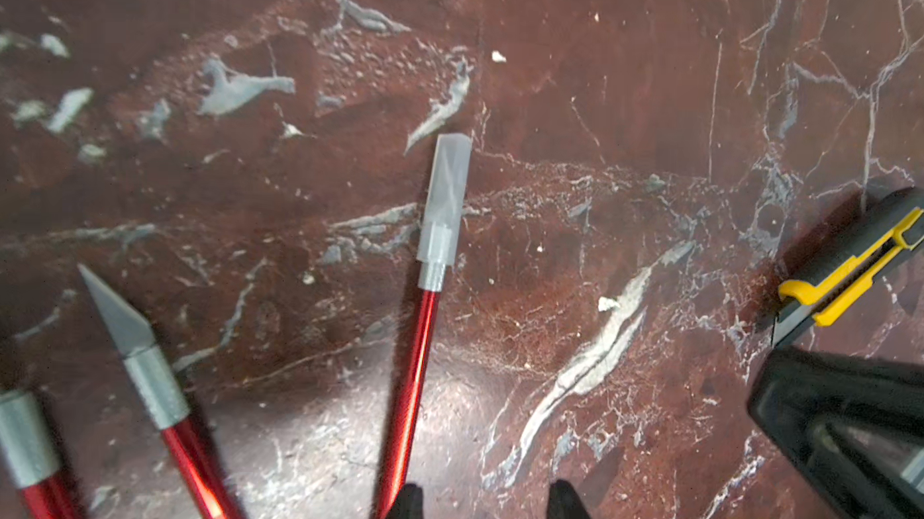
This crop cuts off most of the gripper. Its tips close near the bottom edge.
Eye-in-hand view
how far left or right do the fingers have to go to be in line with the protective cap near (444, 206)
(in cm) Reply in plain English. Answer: I need to move sideways to line up with the protective cap near (444, 206), and the move is 1.3 cm left.
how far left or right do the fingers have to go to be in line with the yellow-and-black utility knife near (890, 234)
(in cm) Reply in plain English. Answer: I need to move sideways to line up with the yellow-and-black utility knife, and the move is 22.3 cm right.
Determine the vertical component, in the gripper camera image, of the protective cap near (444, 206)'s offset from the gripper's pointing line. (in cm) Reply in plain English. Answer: In the wrist camera image, the vertical offset of the protective cap near (444, 206) from the gripper's pointing line is 3.1 cm up.
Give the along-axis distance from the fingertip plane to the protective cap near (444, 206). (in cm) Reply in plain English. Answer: The protective cap near (444, 206) lies ahead of the gripper tips, along the gripper axis, by 8.1 cm.
